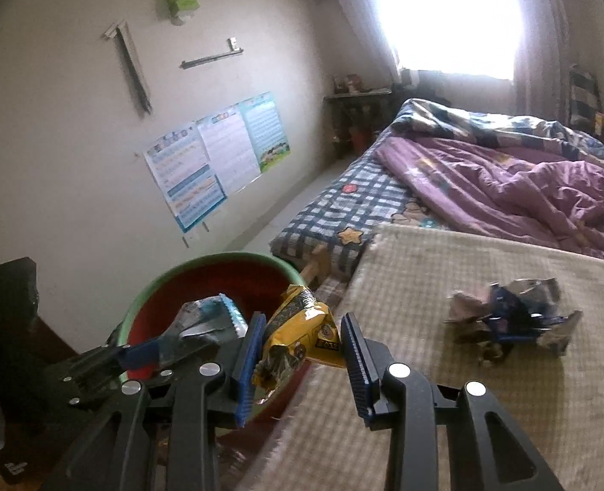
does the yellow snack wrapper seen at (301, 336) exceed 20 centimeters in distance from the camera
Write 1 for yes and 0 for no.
0
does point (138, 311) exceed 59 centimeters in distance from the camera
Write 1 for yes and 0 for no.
0
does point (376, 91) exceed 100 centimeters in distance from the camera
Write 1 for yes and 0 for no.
1
